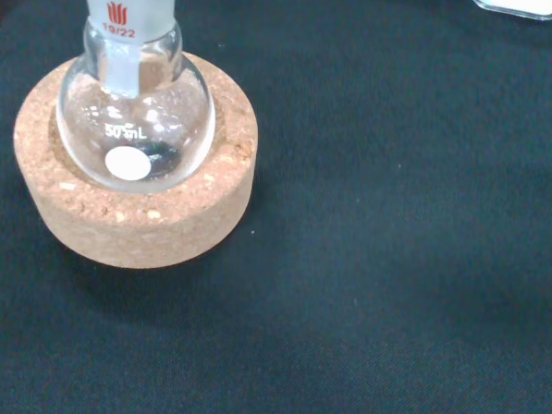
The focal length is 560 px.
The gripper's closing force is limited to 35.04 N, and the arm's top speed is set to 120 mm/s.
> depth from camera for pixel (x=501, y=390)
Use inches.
6.8 inches.
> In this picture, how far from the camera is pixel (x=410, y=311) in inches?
7.2 inches.
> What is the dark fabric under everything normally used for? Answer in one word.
Covering
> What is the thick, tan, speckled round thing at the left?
A cork ring stand
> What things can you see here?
Glass flask, cork ring, dark cloth, part of a clear object
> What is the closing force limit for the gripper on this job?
The gripper's closing force is limited to 35.04 N.
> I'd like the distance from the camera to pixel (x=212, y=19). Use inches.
9.8 inches.
